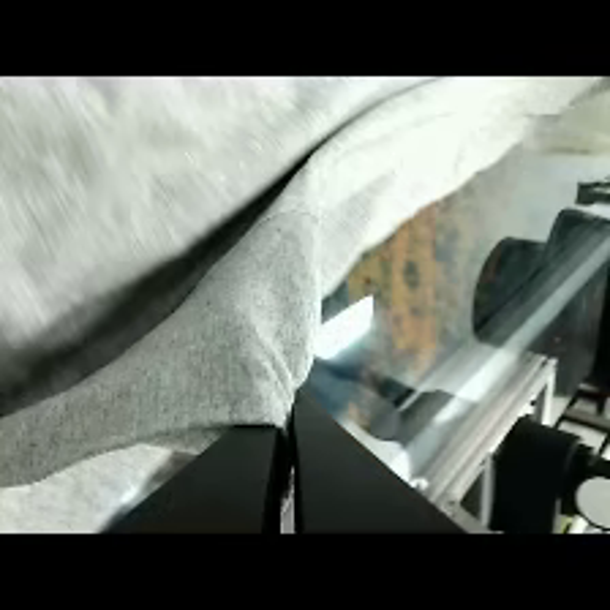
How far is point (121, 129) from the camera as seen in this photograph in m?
0.250

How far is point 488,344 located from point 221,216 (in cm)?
47.0

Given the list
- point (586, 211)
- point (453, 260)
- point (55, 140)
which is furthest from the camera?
point (586, 211)

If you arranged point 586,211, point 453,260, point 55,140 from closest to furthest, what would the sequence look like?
point 55,140
point 453,260
point 586,211

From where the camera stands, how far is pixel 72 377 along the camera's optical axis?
265mm

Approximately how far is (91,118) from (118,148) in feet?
0.053

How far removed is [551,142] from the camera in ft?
2.176

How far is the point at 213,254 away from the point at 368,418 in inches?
9.74

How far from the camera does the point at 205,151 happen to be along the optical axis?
287 millimetres

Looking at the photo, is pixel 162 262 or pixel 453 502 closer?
pixel 162 262

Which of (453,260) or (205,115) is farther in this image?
(453,260)

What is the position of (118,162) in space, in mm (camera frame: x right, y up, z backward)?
(-64, 59, -252)

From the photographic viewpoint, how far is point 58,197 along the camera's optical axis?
0.237 m

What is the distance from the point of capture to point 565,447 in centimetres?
71.2

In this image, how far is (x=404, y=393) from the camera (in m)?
0.553

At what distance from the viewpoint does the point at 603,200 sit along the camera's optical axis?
0.910m

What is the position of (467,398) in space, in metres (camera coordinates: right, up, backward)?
(0.186, -0.085, -0.665)

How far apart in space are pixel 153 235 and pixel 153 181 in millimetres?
23

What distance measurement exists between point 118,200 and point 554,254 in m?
0.674

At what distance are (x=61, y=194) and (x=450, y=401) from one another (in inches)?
18.86

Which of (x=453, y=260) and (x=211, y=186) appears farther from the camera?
(x=453, y=260)

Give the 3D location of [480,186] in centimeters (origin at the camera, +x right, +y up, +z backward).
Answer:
(16.8, 11.1, -55.9)

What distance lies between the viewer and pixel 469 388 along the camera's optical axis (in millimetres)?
663
